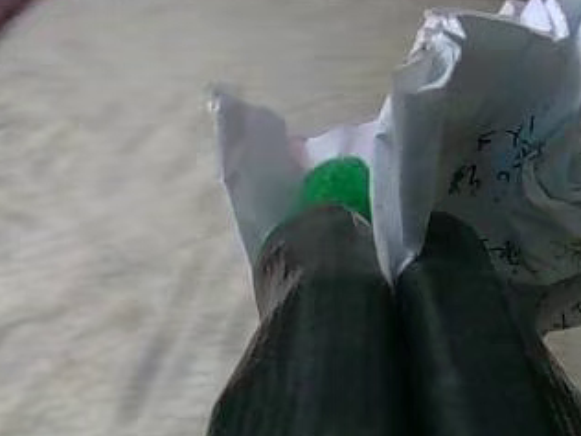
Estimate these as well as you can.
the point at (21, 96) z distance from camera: 104.3 cm
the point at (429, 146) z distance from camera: 8.2 cm
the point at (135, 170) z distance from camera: 87.3 cm
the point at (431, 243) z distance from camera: 7.9 cm
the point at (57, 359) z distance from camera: 63.3 cm
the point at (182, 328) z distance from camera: 65.7 cm
